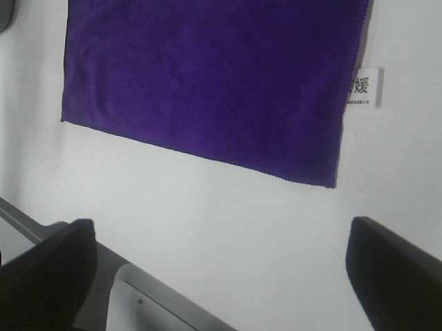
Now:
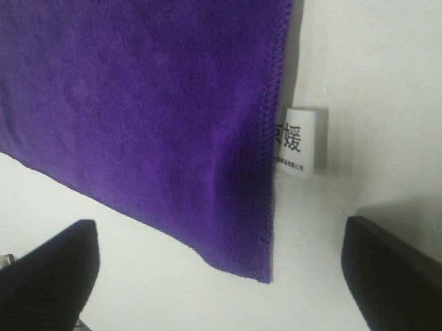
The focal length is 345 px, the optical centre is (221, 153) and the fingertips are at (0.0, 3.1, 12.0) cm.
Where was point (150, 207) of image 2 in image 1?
[237, 148]
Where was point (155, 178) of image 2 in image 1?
[246, 127]
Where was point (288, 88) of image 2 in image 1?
[359, 58]
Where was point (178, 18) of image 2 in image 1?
[284, 18]
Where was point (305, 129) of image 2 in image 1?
[372, 79]
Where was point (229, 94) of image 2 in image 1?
[318, 63]
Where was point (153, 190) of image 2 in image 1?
[243, 135]
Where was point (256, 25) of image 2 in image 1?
[342, 21]
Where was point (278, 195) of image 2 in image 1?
[346, 126]
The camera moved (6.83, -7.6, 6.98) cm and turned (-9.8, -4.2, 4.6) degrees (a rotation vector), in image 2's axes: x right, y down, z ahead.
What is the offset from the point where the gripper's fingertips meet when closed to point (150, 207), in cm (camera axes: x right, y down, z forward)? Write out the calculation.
In image 1: (237, 148)
Lens distortion: small
With the camera's turn undone = (237, 148) rotated by (9.8, 4.2, -4.6) degrees = (260, 86)
Shift in y = 86 − 207 = -121 px
Pixels from centre = 86 − 153 = -67 px
Depth = (focal length × move down − pixels from centre × move ahead) / shift = (345 × (-7.6) − (-67) × 6.98) / (-121) = (-2622 − (-467.66)) / (-121) = -2154.34 / (-121) = 17.8 cm
Right of the camera = (x − centre x) × depth / focal length = (150 − 221) × 17.8 / 345 = -3.7 cm
Down from the camera = (y − centre y) × depth / focal length = (207 − 153) × 17.8 / 345 = 2.8 cm
From the fingertips = (right, down, depth) − fingertips = (-3.7, 2.8, 17.8) − (0.0, 3.1, 12.0) = (-3.7, -0.3, 5.8) cm
Is that point where the fingertips would close? no
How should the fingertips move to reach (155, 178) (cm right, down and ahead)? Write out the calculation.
In image 1: (246, 127)
Lens distortion: small
With the camera's turn undone = (246, 127) rotated by (9.8, 4.2, -4.6) degrees = (268, 63)
Shift in y = 63 − 178 = -115 px
Pixels from centre = 63 − 153 = -90 px
Depth = (focal length × move down − pixels from centre × move ahead) / shift = (345 × (-7.6) − (-90) × 6.98) / (-115) = (-2622 − (-628.2)) / (-115) = -1993.8 / (-115) = 17.3 cm
Right of the camera = (x − centre x) × depth / focal length = (155 − 221) × 17.3 / 345 = -3.3 cm
Down from the camera = (y − centre y) × depth / focal length = (178 − 153) × 17.3 / 345 = 1.3 cm
From the fingertips = (right, down, depth) − fingertips = (-3.3, 1.3, 17.3) − (0.0, 3.1, 12.0) = (-3.3, -1.8, 5.3) cm
Is that point where the fingertips would close? no
